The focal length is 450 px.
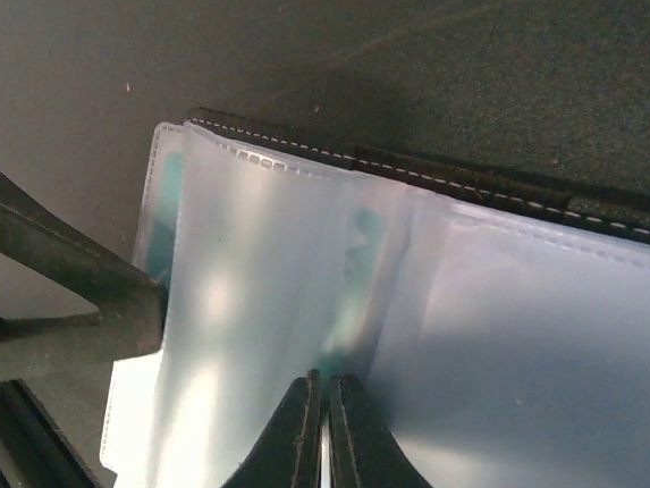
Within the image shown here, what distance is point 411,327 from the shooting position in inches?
3.27

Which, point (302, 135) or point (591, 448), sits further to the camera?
point (302, 135)

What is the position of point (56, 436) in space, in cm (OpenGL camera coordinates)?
(-11.5, -8.3, -18.5)

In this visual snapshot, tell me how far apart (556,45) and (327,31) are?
0.158ft

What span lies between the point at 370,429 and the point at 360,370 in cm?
2.3

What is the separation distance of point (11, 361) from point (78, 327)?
0.022 m

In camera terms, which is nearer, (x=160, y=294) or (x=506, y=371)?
(x=506, y=371)

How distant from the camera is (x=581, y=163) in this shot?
0.073 metres

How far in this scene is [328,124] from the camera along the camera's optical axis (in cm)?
10.0

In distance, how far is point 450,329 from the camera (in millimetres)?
79

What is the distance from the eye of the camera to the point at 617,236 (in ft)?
0.231

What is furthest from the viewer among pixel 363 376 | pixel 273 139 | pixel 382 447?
pixel 273 139

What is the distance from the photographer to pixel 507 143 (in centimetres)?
8.0

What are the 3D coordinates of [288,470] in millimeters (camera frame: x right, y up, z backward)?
(-5, -29, -56)

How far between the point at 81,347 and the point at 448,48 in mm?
102

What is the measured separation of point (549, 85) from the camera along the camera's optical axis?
76 millimetres

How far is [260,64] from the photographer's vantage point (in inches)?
4.38

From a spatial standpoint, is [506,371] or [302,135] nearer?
[506,371]

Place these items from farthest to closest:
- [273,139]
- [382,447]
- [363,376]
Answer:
[273,139], [363,376], [382,447]

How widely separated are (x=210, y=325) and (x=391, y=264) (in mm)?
49

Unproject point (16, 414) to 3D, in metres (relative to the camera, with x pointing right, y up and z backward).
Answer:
(-0.146, -0.081, -0.204)

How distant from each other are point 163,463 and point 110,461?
1.82 inches

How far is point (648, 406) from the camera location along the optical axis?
2.55 inches
